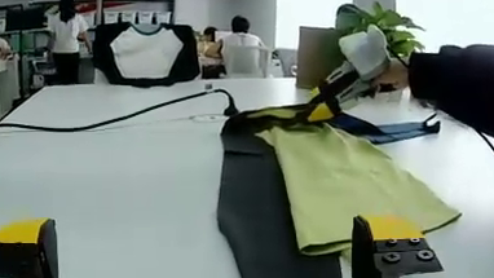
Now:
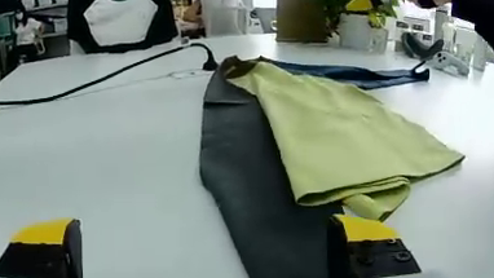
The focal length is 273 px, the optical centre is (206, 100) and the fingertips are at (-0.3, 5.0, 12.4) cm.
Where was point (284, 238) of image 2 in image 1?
out of view
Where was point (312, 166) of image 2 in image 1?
[317, 218]
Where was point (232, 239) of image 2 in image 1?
out of view
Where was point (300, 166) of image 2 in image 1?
[307, 217]
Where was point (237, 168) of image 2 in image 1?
[250, 216]
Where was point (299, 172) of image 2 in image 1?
[305, 224]
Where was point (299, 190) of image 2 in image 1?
[303, 241]
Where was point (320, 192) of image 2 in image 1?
[321, 243]
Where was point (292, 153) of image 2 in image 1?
[301, 205]
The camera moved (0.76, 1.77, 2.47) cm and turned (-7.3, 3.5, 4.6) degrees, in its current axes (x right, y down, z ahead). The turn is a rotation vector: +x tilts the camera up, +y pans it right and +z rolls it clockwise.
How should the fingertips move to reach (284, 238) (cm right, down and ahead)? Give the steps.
Match in image 1: out of view, so can't triangulate
Depth by eye ~ 14.6 cm
Right of the camera ~ 4.8 cm
Down from the camera ~ 8.4 cm
From the fingertips = (right, down, depth) - fingertips = (4.8, 8.4, 14.6) - (-0.3, 5.0, 12.4) = (5.1, 3.4, 2.2) cm
Between the fingers? no
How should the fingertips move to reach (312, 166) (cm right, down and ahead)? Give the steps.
Match in image 1: (317, 218)
Lens distortion: too large to triangulate
Depth by eye ~ 20.7 cm
Right of the camera ~ 8.7 cm
Down from the camera ~ 5.4 cm
From the fingertips = (right, down, depth) - fingertips = (8.7, 5.4, 20.7) - (-0.3, 5.0, 12.4) = (9.0, 0.4, 8.3) cm
Between the fingers? no
